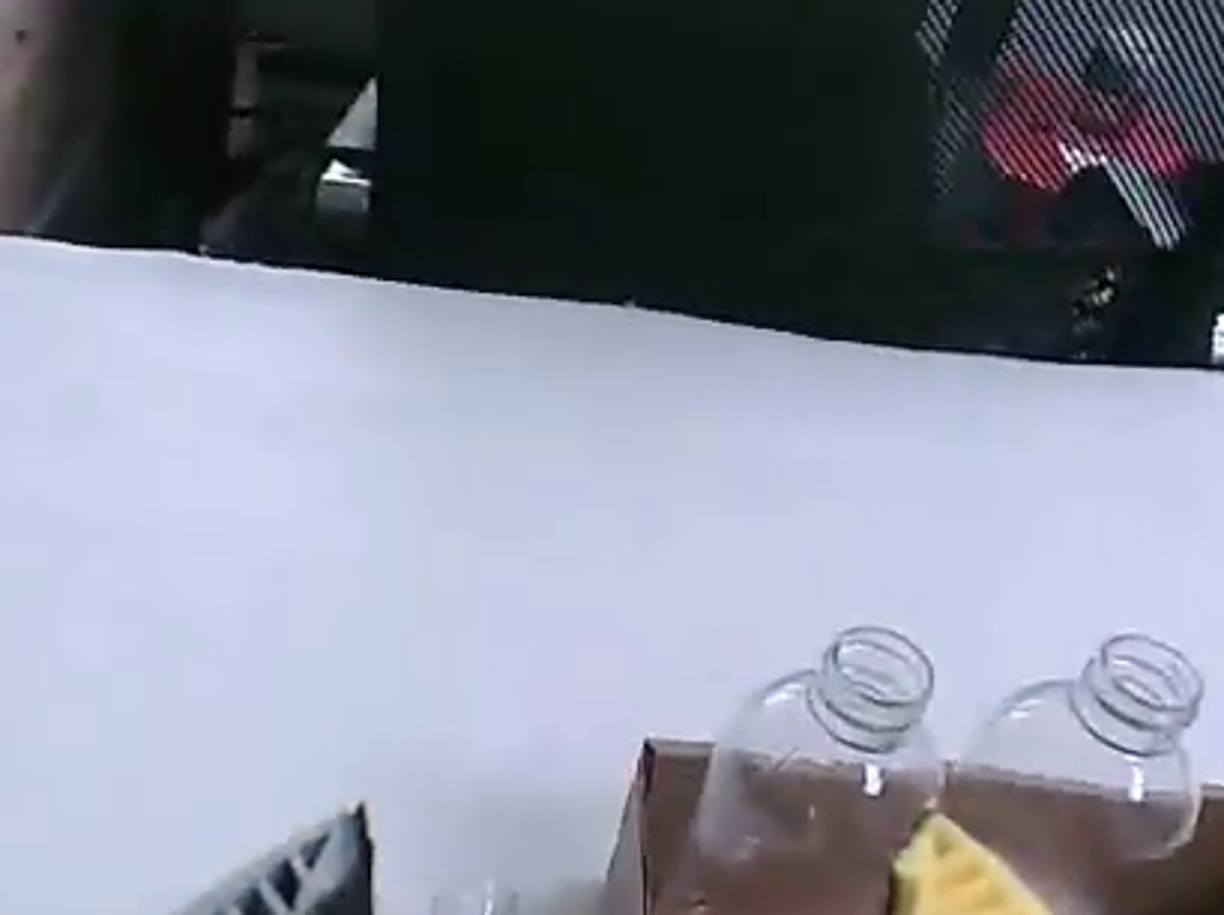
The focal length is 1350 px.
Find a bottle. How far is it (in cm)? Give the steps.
Location: (1093, 737)
Endpoints: (1020, 687), (1177, 844)
Span in the image = sqrt((1177 - 1020)**2 + (844 - 687)**2) = 222 px
True span ~ 4.1 cm
Depth = focal length * true span / span in the image = 1350 * 4.1 / 222 = 24.9 cm
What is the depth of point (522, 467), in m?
0.410
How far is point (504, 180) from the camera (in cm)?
65.1
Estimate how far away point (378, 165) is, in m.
0.655
